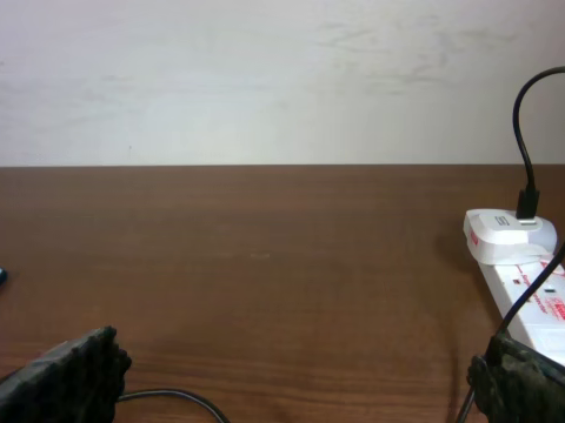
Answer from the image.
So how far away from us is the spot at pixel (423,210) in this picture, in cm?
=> 47.5 centimeters
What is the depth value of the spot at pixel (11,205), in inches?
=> 22.4 inches
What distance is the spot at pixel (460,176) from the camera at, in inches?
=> 21.8 inches
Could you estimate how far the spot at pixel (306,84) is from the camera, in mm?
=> 566 millimeters
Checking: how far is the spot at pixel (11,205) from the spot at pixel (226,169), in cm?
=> 31.2 centimeters
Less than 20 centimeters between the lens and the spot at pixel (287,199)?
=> No
